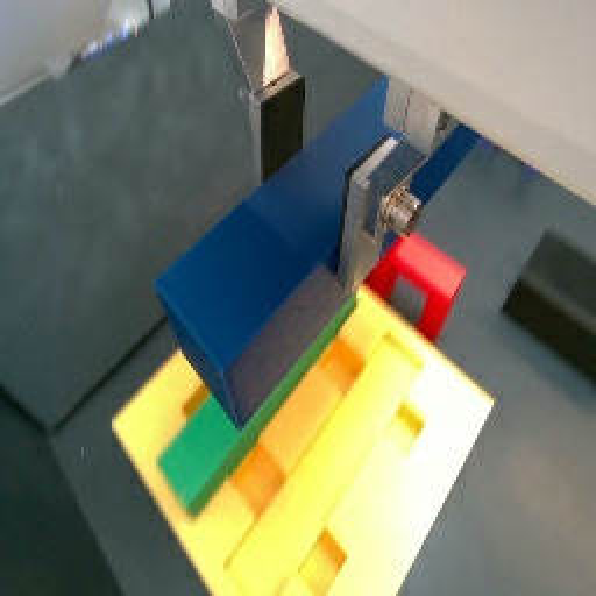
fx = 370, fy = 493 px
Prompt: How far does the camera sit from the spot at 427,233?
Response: 45.7 cm

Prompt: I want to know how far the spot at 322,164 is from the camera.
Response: 16.6 cm

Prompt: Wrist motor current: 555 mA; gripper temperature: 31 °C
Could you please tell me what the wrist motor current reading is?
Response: The wrist motor current is 555 mA.

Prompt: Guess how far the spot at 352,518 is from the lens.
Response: 27.1 cm

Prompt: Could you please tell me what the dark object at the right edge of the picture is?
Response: It is a black, rectangular block-like object lying on the grey surface.

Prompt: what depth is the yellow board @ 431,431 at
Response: 29.6 cm

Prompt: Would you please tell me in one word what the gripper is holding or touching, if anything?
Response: Block

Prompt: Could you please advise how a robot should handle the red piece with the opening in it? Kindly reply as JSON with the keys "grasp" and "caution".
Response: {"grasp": "Close the fingers gently on two opposite outer sides.", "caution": "Avoid bumping the neighbouring pieces while lifting it."}

